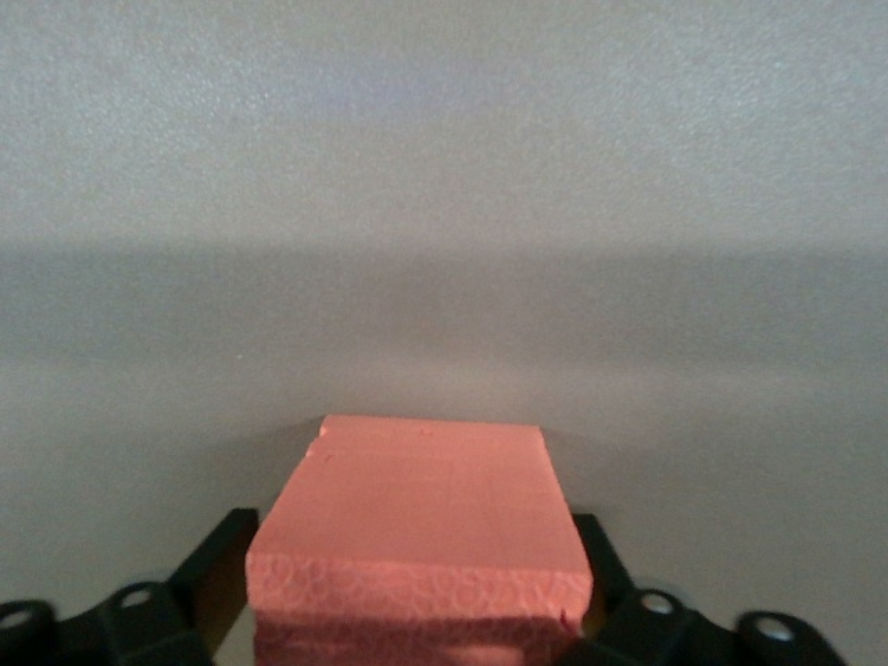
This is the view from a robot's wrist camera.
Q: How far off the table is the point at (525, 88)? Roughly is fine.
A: roughly 0 mm
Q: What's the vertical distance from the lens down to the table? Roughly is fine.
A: roughly 136 mm
